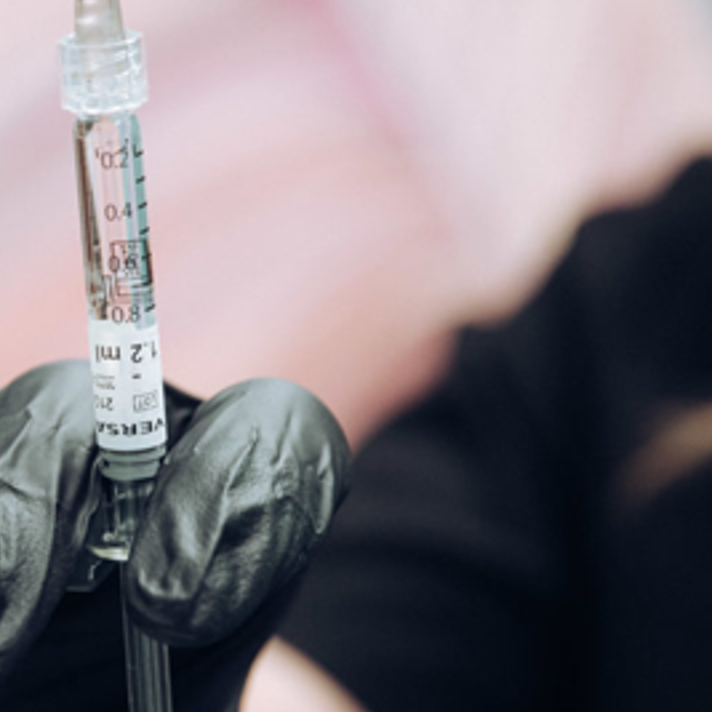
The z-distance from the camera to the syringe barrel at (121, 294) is 28.6 cm.
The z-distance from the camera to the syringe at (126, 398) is 28.3 cm.
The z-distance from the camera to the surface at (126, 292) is 28.6 cm.
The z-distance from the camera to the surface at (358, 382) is 38.2 cm.
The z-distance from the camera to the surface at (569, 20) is 38.5 cm.
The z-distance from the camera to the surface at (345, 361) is 38.2 cm.
